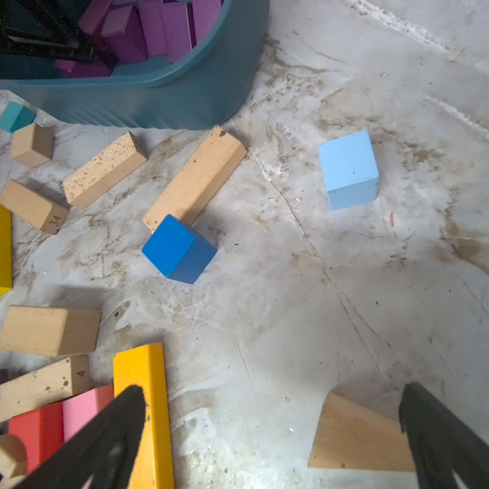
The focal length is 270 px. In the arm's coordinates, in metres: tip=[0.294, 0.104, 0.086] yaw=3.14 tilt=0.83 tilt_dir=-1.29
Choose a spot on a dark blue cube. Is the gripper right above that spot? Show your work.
Dark blue cube: at (178, 250)
Going straight down, the gripper lands at: (310, 376)
Error right in the picture ~ -0.075 m
Error up in the picture ~ 0.068 m
Picture right, in the arm's axes = (cos(yaw), sin(yaw)) = (cos(3.14), sin(3.14)) = (-1.000, 0.002)
Picture up, in the arm's axes = (-sin(yaw), cos(yaw)) = (-0.002, -1.000)
Move = error right * picture right + error up * picture up = -0.075 * (-1.000, 0.002) + 0.068 * (-0.002, -1.000) = (0.075, -0.068) m
Target = tip + move = (0.294, 0.104) + (0.075, -0.068) = (0.369, 0.036) m
Length of the move = sqrt(0.075**2 + (-0.068)**2) = 0.101 m
Lined up (within 0.02 m)? 0.101 >= 0.02, so no
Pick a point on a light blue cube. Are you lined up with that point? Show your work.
Light blue cube: at (349, 165)
Going straight down, the gripper lands at: (310, 376)
Error right in the picture ~ 0.031 m
Error up in the picture ~ 0.105 m
Picture right, in the arm's axes = (cos(yaw), sin(yaw)) = (cos(3.14), sin(3.14)) = (-1.000, 0.002)
Picture up, in the arm's axes = (-sin(yaw), cos(yaw)) = (-0.002, -1.000)
Move = error right * picture right + error up * picture up = 0.031 * (-1.000, 0.002) + 0.105 * (-0.002, -1.000) = (-0.031, -0.105) m
Target = tip + move = (0.294, 0.104) + (-0.031, -0.105) = (0.263, -0.001) m
Length of the move = sqrt((-0.031)**2 + (-0.105)**2) = 0.109 m
Lined up (within 0.02 m)? 0.109 >= 0.02, so no
